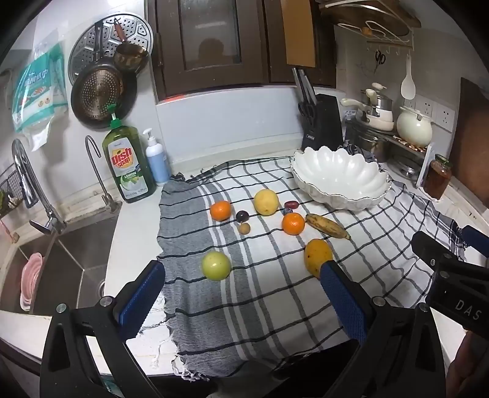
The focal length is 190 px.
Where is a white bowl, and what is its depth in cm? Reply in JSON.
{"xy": [340, 180], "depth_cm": 50.7}
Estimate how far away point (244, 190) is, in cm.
50.5
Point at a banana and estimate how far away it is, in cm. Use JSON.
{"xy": [316, 221], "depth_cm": 36.0}
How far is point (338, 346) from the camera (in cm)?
19.3
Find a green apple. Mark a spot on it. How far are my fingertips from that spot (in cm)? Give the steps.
Where the fingertips would meet: pixel (241, 257), depth ≈ 13.1 cm
Green apple: pixel (216, 264), depth ≈ 28.4 cm
Ahead = object depth − fingertip depth = 28.4 − 13.1 = 15.3 cm
Right of the fingertips ≈ -4.0 cm
Down from the fingertips ≈ 5.4 cm
Total distance = √(ahead² + right² + down²) = √(15.3² + (-4.0)² + 5.4²) = 16.7 cm
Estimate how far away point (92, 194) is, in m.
0.527
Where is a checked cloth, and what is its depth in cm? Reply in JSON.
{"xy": [270, 311], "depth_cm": 25.0}
